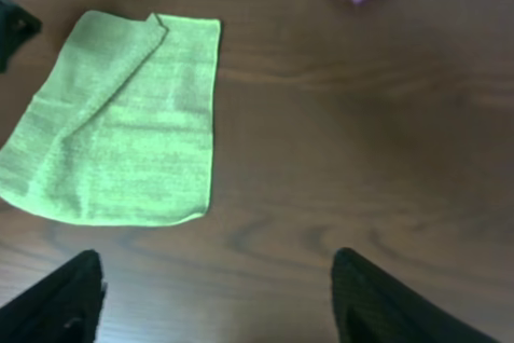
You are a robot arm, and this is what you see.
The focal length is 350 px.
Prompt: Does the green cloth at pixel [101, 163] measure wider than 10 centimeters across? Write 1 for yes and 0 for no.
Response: 1

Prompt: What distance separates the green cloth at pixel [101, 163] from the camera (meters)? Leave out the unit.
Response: 0.457

